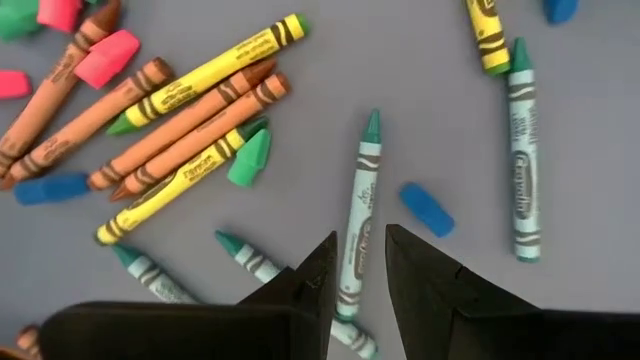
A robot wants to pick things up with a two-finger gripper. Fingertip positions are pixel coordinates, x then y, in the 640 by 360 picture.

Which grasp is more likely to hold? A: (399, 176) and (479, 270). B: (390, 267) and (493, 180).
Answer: B

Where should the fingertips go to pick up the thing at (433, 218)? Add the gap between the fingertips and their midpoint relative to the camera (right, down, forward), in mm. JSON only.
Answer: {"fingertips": [[395, 231], [452, 181]], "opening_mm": 33, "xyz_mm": [44, 10, 140]}

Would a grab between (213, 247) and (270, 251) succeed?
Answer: No

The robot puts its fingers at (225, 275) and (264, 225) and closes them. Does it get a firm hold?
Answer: Yes

